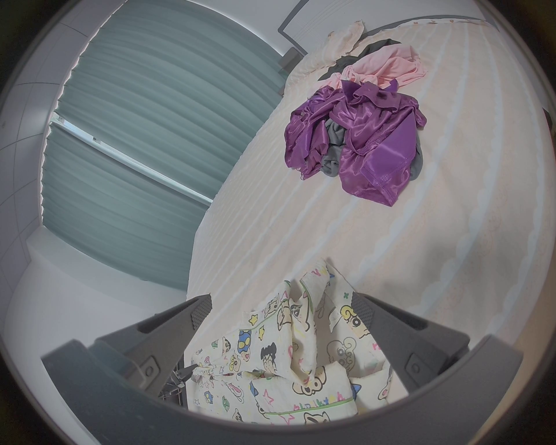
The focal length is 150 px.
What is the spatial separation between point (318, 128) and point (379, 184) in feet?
0.465

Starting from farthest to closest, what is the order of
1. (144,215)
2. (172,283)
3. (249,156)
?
(172,283) → (144,215) → (249,156)

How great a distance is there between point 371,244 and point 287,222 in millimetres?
182

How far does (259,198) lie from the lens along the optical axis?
0.480 meters

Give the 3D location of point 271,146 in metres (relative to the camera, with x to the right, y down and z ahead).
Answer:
(-0.030, -0.352, 0.638)

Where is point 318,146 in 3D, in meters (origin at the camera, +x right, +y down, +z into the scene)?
(0.071, -0.135, 0.243)

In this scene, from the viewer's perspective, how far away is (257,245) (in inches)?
14.79

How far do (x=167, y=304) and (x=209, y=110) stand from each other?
2470 mm

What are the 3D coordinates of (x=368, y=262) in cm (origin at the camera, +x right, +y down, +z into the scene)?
(10.8, 4.7, 16.0)

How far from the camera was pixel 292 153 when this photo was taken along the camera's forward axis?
1.025 feet

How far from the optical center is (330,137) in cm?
21.9

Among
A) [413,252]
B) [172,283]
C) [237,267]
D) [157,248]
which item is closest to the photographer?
[413,252]

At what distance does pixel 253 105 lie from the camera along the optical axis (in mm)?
1296

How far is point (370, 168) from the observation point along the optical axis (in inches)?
6.78

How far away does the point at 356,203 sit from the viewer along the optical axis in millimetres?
205

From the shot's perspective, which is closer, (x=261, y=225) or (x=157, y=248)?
(x=261, y=225)

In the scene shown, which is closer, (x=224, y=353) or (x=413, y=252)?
(x=413, y=252)

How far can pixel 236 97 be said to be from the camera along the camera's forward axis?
1194 mm

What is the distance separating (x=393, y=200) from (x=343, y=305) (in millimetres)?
143

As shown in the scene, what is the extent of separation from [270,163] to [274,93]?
139.9 centimetres

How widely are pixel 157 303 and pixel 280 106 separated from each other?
2.661 metres

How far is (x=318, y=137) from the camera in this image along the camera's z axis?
0.226 meters

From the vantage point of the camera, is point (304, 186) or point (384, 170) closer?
point (384, 170)
